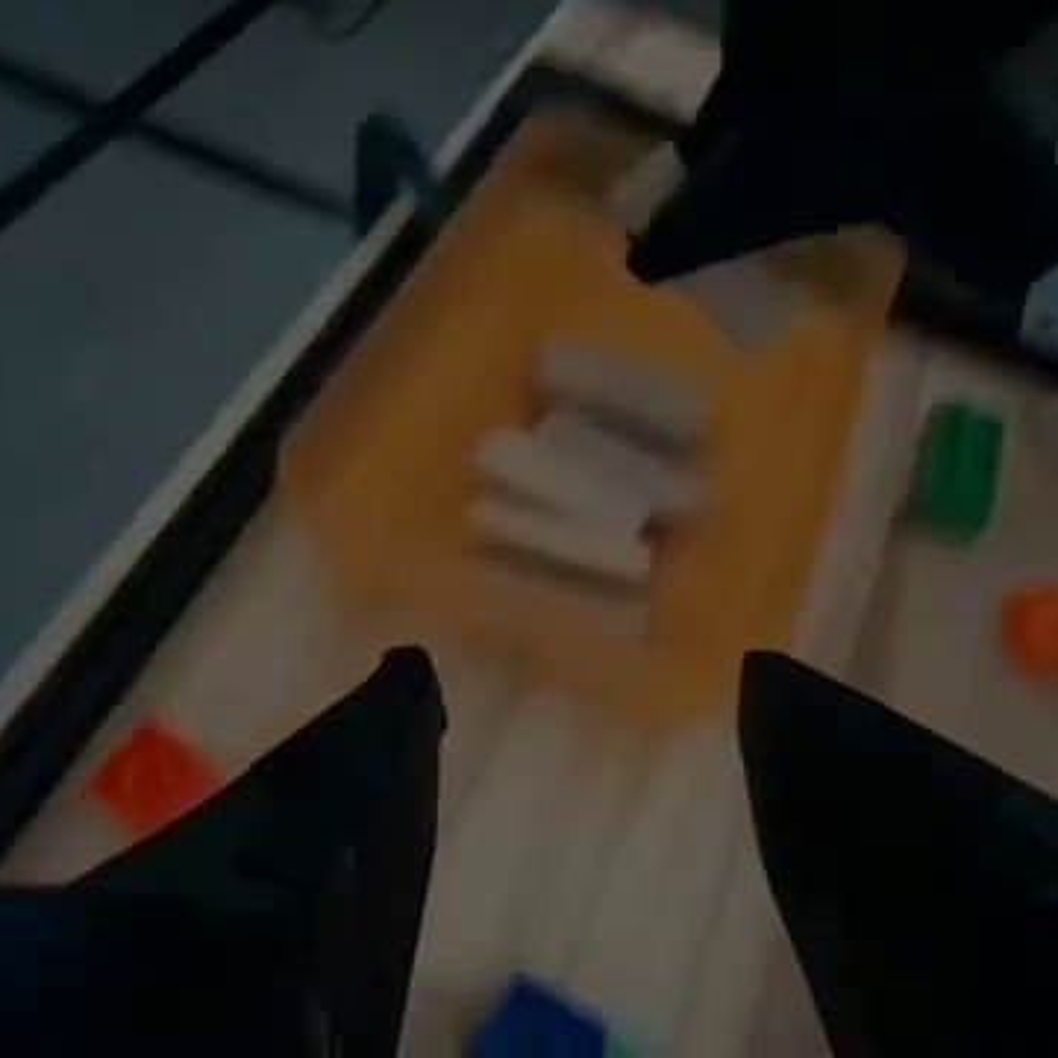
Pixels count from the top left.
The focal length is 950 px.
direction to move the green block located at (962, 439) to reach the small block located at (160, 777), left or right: left
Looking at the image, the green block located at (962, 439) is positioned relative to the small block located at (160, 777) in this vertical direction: up.
